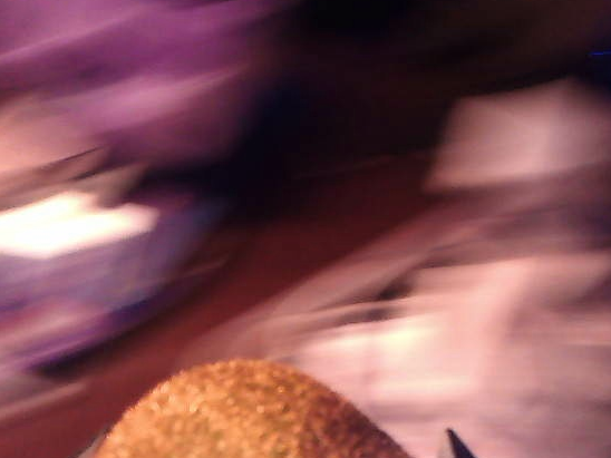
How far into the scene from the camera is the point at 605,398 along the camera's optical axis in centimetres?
23.4

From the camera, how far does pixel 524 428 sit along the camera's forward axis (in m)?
0.23

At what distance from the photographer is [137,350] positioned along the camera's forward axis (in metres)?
0.29

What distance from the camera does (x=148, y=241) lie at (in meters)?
0.30

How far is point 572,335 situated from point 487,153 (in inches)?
5.68

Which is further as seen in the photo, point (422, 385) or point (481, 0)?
point (481, 0)

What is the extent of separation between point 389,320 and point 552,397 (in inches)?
3.23

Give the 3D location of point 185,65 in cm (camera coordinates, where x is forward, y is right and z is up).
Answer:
(26.1, -6.0, 8.3)

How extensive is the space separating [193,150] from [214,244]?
0.191 feet

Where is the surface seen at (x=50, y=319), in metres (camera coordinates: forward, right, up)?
(0.277, -0.136, -0.048)

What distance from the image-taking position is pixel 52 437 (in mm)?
263

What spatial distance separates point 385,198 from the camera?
1.113 ft

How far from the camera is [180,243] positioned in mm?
305

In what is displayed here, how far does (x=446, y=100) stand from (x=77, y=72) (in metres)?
0.25

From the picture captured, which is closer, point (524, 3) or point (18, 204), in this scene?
point (18, 204)

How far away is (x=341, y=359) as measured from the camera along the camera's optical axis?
0.786 feet

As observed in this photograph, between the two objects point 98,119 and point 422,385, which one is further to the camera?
point 98,119
